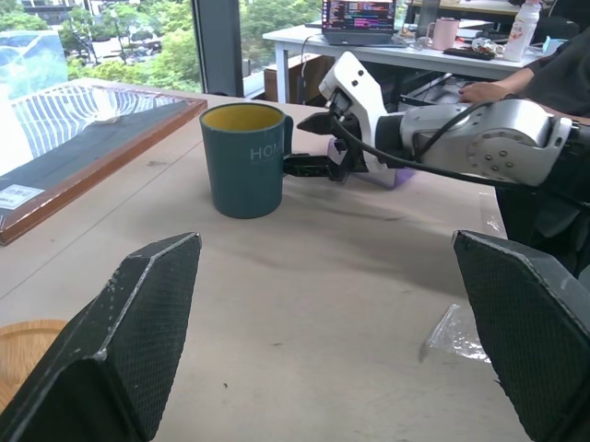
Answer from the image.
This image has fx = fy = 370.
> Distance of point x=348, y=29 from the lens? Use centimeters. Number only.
121.4
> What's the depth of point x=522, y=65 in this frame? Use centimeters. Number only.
98.1
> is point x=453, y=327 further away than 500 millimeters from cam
No.
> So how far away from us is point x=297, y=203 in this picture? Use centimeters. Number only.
37.8
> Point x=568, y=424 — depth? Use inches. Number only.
2.4
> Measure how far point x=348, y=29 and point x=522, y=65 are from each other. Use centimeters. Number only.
54.5
